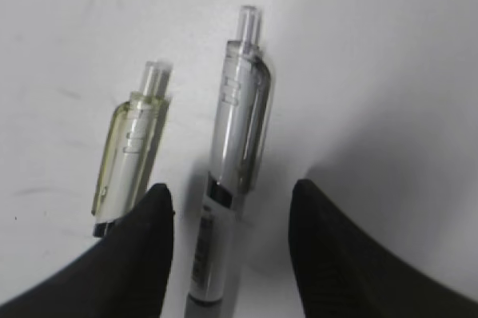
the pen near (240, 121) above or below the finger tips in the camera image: above
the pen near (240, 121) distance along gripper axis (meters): 0.007
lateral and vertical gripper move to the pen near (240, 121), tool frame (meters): right: 0.003; up: 0.028
